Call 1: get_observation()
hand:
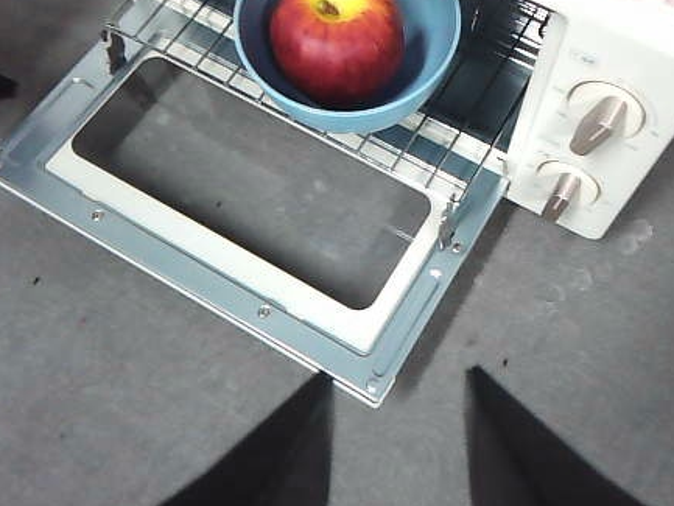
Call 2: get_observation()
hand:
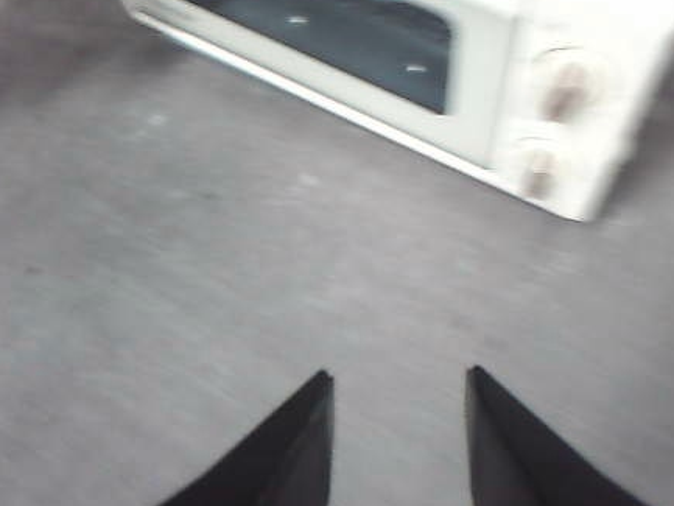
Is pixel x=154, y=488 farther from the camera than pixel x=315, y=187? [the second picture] No
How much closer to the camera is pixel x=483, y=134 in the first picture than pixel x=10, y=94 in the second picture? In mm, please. 105 millimeters
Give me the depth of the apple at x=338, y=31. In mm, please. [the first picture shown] About 358 millimeters
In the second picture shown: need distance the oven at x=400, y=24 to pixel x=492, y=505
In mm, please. About 335 millimeters
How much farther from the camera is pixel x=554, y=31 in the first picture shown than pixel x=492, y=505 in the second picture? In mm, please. 195 millimeters
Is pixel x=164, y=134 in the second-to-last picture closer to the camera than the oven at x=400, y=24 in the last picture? No
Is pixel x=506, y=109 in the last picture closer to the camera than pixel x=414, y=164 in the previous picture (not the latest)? Yes
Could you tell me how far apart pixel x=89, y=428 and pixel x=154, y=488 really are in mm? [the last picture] About 54 millimeters
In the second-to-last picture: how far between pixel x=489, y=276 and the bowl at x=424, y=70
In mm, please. About 146 millimeters
